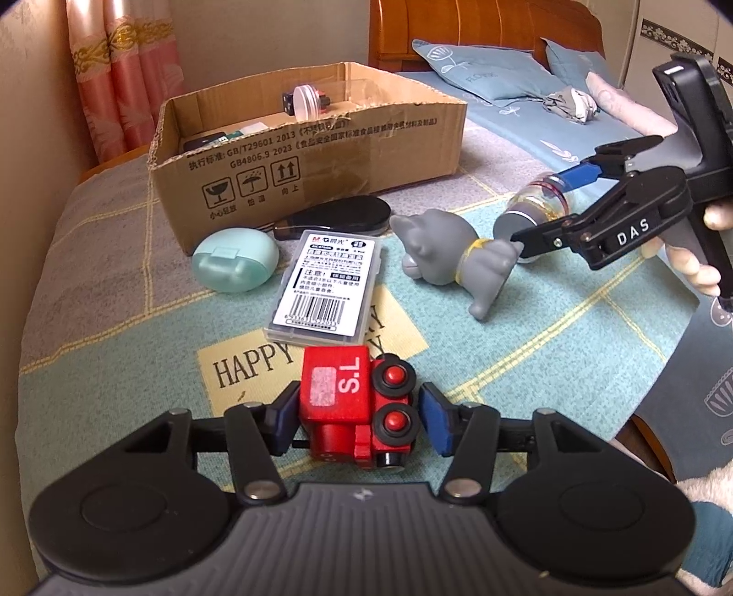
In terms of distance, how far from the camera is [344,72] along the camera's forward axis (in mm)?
395

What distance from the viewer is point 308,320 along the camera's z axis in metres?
0.183

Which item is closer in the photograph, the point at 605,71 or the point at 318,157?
the point at 318,157

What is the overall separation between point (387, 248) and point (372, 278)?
0.043 m

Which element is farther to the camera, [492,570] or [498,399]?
[498,399]

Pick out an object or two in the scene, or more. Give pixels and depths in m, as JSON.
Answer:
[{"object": "red toy train", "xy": [355, 404], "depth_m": 0.130}, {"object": "cardboard box", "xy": [312, 170], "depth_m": 0.228}, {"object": "grey toy cat", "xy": [458, 257], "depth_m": 0.185}, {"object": "labelled case", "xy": [328, 284], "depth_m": 0.199}]

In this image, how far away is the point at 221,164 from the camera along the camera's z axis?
190 mm

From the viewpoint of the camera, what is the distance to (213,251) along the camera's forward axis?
0.201m

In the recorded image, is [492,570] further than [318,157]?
No

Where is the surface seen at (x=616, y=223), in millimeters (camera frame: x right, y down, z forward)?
(126, -42, 130)

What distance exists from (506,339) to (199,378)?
0.581ft

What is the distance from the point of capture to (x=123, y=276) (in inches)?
8.45

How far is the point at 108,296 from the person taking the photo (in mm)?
202

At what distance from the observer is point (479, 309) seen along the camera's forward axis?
0.186m

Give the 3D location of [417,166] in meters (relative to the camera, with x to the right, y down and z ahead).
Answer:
(0.047, -0.121, 0.272)

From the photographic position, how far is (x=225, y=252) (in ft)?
0.656

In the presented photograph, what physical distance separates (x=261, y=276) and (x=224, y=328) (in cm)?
3.8

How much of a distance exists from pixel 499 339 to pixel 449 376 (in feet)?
0.136
